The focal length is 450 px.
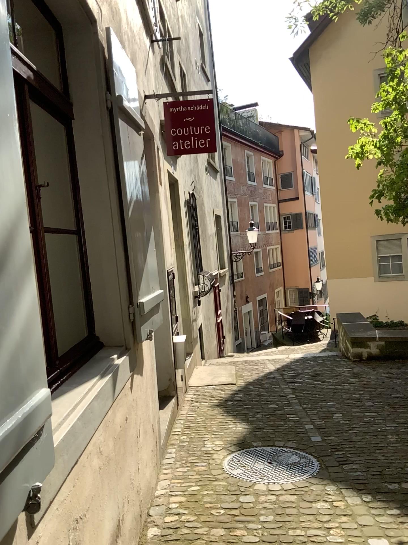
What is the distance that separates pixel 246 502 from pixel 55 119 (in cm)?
247

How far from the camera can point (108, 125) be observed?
2508 mm

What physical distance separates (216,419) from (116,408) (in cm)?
246

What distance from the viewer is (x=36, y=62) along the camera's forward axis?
245 centimetres

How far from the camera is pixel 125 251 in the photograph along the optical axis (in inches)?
100

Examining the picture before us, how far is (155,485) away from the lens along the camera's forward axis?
3.05m

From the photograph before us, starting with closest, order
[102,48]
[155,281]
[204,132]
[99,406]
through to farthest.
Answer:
1. [99,406]
2. [102,48]
3. [204,132]
4. [155,281]

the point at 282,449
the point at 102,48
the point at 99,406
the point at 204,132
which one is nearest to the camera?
the point at 99,406

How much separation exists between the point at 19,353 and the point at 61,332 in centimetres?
146

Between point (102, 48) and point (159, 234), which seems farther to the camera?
point (159, 234)

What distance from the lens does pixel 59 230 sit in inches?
101

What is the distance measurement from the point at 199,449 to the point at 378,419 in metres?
1.73

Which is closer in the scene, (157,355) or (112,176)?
(112,176)

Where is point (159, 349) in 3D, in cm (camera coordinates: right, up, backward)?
(-48, -82, -475)

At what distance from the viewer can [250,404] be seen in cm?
485

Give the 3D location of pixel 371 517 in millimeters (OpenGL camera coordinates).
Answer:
(928, -1367, -2512)

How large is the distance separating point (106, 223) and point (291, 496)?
2.00m

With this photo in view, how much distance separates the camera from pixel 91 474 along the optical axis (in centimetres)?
168

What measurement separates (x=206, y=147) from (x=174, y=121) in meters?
0.36

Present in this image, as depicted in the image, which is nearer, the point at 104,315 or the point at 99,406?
the point at 99,406

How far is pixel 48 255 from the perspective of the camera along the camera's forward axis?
258 centimetres

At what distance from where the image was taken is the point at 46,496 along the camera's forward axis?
4.08 feet

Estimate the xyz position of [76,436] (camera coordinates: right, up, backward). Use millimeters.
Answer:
(-441, -568, -1554)
